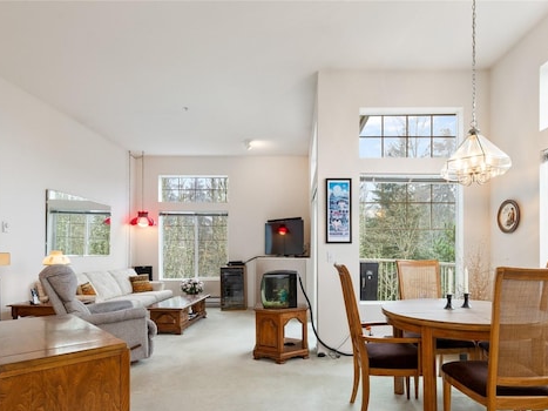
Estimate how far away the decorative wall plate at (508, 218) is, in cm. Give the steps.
Endpoints: (508, 199), (508, 234)
Actual size ≈ 35.5 cm
Size in pixels = 234 - 199 = 35 px
Focal length ≈ 350 px
Distance from the camera = focal length × actual size / size in pixels = 350 × 35.5 / 35 = 355.0 cm
